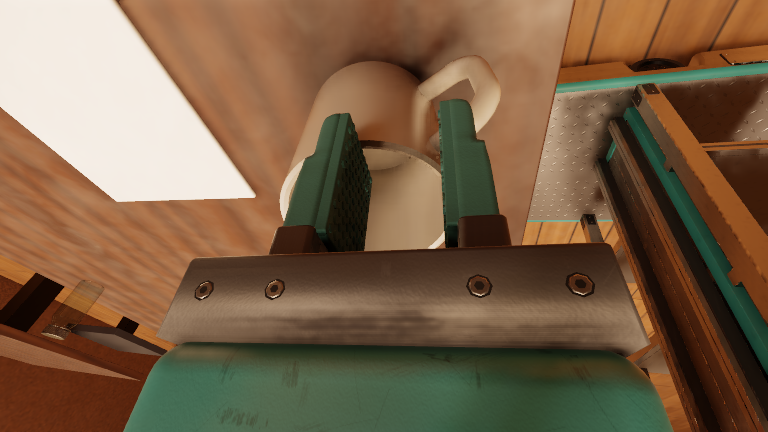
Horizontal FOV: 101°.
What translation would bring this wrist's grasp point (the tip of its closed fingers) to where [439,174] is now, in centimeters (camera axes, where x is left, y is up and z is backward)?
(-1.7, -1.0, -1.1)

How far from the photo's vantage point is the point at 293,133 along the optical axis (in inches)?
9.91

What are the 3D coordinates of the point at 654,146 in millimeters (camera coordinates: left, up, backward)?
(-600, 154, -709)

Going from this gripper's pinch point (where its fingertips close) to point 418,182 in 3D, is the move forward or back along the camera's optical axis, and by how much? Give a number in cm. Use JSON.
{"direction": "forward", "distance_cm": 8.7}

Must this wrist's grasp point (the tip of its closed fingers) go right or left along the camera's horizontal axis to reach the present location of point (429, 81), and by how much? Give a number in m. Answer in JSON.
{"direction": "right", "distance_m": 0.019}

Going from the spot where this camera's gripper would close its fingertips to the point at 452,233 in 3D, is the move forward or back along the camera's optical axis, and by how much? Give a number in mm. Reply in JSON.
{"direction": "back", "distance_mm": 45}

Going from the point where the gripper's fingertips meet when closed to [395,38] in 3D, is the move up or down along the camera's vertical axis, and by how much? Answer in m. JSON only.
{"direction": "up", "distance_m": 0.075}

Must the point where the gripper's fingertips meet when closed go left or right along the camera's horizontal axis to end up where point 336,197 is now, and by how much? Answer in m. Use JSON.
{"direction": "left", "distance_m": 0.021}

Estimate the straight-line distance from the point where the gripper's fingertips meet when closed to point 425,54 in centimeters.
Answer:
9.4

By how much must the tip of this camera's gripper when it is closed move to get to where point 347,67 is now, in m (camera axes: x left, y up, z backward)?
(0.029, 0.061, -0.063)

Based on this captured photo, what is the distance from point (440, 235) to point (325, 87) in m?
0.110

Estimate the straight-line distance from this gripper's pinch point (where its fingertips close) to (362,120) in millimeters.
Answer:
24

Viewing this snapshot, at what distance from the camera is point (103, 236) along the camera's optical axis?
445mm

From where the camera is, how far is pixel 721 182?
1.828ft

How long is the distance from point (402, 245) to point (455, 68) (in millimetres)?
102

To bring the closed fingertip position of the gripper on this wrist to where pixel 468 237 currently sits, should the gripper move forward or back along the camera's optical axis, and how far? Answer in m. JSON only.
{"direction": "back", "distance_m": 0.054}

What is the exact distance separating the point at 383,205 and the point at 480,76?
0.342 ft

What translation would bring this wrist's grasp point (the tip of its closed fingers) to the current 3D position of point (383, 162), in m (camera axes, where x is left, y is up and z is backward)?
(0.007, 0.013, -0.114)

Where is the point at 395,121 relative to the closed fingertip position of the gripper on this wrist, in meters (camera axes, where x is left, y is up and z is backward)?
(0.002, 0.014, -0.014)

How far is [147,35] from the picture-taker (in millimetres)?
207
